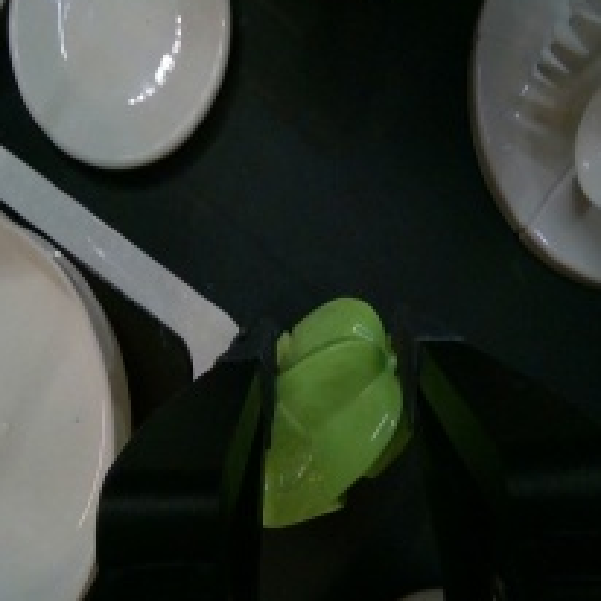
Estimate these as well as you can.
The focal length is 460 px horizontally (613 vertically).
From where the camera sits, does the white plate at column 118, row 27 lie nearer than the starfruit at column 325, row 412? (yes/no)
No.

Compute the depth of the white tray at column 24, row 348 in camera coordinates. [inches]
7.5 inches.

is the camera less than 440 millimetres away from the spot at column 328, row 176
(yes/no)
Yes.

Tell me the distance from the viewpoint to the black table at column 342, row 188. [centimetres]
20.6 centimetres.

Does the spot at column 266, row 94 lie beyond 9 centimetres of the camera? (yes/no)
Yes.

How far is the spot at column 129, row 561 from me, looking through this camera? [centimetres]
7.2 centimetres.

